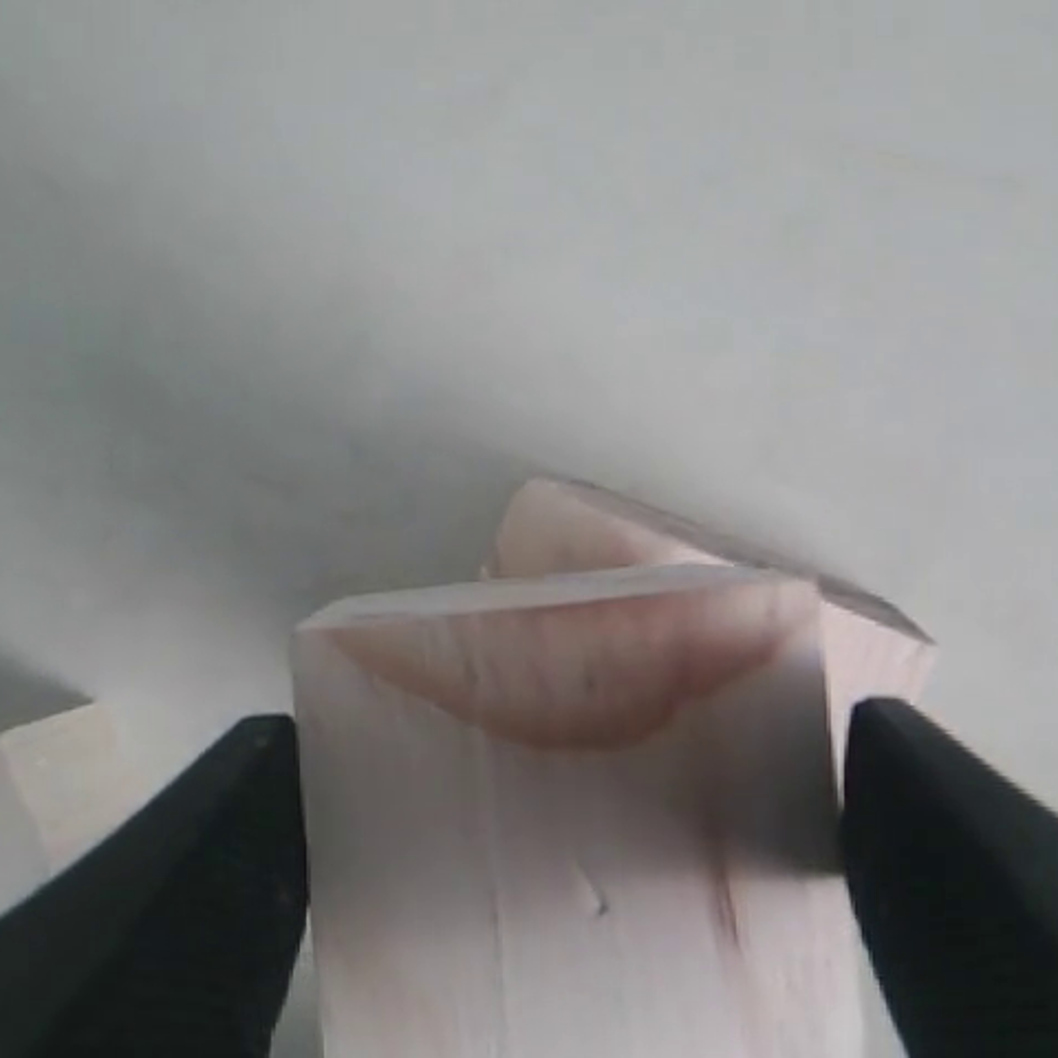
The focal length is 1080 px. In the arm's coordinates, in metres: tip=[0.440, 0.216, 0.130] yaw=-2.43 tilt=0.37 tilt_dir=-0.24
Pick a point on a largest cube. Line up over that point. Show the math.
Largest cube: pixel (569, 827)
Where the gripper would land: (568, 791)
Offset right in the image ≈ 0.002 m
Offset up in the image ≈ -0.001 m
Image right, in the arm's axes = (cos(yaw), sin(yaw)) = (cos(-2.43), sin(-2.43)) = (-0.757, -0.653)
Image up, in the arm's axes = (-sin(yaw), cos(yaw)) = (0.653, -0.757)
Move = offset right × image right + offset up × image up = 0.002 × (-0.757, -0.653) + (-0.001) × (0.653, -0.757) = (-0.002, -0.001) m
New position = tip + move = (0.440, 0.216) + (-0.002, -0.001) = (0.438, 0.215) m
Distance to move = √((-0.002)² + (-0.001)²) = 0.002 m
Already lined up (within 0.02 m)? 0.002 < 0.02, so yes
